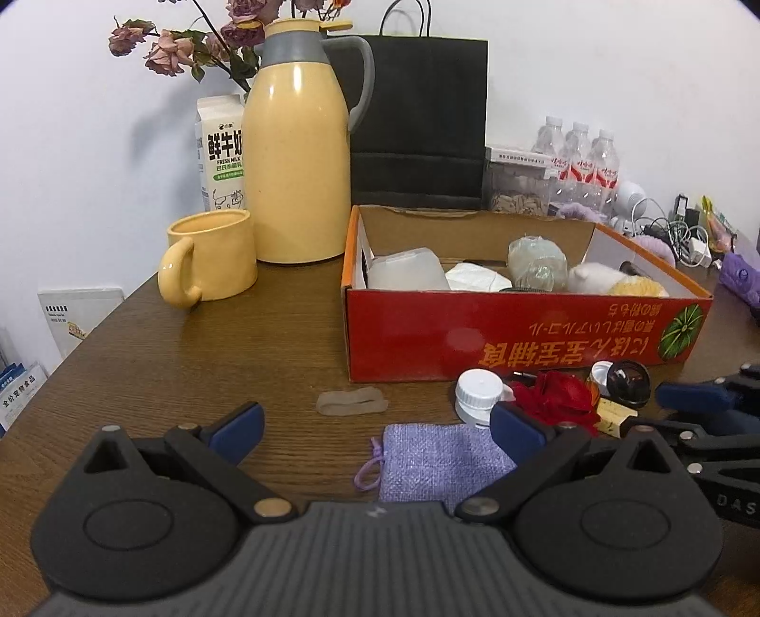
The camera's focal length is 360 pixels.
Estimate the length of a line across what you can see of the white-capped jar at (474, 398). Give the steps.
Actual size: about 3.5 cm
Endpoints: (458, 417), (497, 375)
Size in the image = sqrt((497 - 458)^2 + (417 - 375)^2) = 57 px
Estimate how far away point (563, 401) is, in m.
0.171
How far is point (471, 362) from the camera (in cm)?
23.1
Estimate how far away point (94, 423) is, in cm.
18.7
